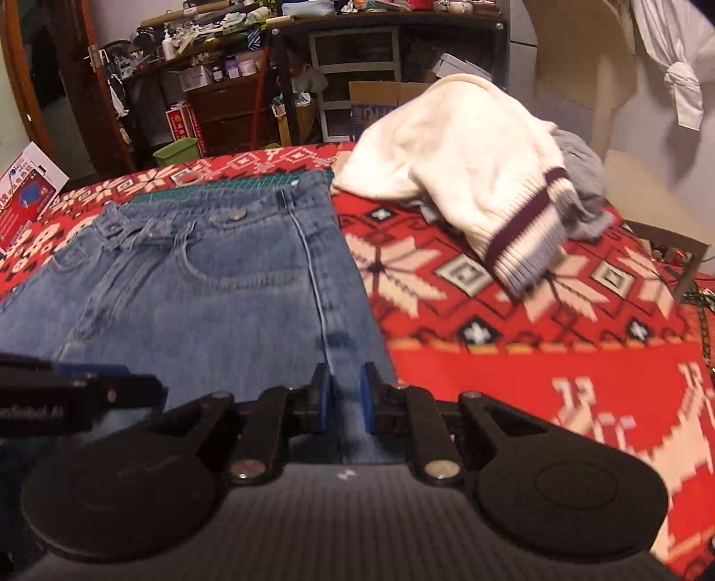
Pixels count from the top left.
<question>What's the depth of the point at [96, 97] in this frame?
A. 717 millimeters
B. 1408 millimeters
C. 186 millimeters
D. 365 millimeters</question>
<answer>B. 1408 millimeters</answer>
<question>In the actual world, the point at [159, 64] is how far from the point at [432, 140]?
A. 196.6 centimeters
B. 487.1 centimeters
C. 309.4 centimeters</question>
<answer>A. 196.6 centimeters</answer>
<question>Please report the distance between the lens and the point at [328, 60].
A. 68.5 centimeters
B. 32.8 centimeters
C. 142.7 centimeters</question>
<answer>C. 142.7 centimeters</answer>
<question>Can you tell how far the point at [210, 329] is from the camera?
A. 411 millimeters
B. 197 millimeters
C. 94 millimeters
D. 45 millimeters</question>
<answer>B. 197 millimeters</answer>
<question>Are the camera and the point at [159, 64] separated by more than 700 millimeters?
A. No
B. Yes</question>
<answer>B. Yes</answer>
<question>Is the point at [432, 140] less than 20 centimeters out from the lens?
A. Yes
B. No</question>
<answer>B. No</answer>
